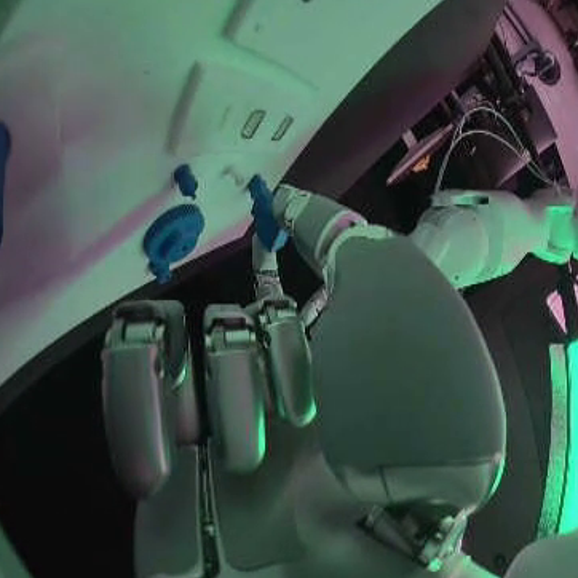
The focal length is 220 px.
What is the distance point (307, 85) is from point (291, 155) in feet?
0.311

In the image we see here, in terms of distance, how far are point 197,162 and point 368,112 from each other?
23.7cm

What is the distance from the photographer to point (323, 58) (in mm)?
120

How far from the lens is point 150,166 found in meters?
0.115

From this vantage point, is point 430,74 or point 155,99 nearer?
point 155,99

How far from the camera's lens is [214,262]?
0.383m

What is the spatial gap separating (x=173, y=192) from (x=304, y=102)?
0.122 metres

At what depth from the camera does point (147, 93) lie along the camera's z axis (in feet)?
0.248

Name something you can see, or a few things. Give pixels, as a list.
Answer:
- small blue peg [265,213]

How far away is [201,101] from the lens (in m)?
0.097

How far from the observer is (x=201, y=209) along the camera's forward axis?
20.3 centimetres

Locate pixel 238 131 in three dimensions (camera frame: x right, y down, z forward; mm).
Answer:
(-38, -89, 137)

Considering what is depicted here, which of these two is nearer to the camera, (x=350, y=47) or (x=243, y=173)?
(x=350, y=47)

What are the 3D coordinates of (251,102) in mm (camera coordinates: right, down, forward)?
(-27, -98, 122)

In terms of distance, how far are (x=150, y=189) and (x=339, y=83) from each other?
17.2 cm

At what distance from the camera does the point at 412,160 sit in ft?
3.921

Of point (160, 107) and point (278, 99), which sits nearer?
point (160, 107)

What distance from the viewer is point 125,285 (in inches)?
7.70
